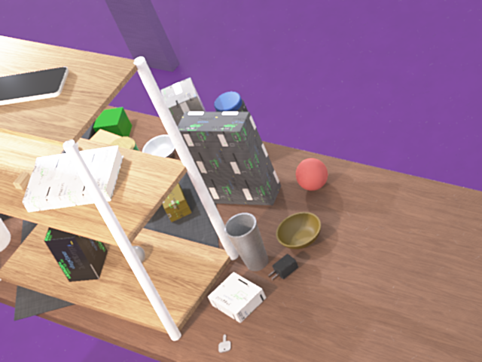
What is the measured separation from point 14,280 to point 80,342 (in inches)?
35.89

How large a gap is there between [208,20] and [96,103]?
236.1cm

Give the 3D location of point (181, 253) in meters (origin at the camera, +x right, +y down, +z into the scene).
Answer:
(-0.124, 0.149, 2.884)

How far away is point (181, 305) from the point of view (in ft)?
9.106

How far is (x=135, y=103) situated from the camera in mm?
4568

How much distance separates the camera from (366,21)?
448.0cm

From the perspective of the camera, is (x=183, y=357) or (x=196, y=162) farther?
(x=196, y=162)

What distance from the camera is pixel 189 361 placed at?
2.682 meters

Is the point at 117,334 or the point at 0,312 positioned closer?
the point at 117,334

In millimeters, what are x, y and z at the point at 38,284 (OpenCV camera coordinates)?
(-431, 220, 2958)

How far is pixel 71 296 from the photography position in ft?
9.509

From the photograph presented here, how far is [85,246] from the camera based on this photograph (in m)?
2.864

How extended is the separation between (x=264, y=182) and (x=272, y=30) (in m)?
1.806

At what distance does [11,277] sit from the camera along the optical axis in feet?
9.846

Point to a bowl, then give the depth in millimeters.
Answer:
(160,146), 3165 millimeters

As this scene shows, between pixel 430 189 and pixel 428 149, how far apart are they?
3.876 ft

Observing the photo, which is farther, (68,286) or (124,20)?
(124,20)

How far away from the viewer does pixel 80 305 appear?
113.68 inches
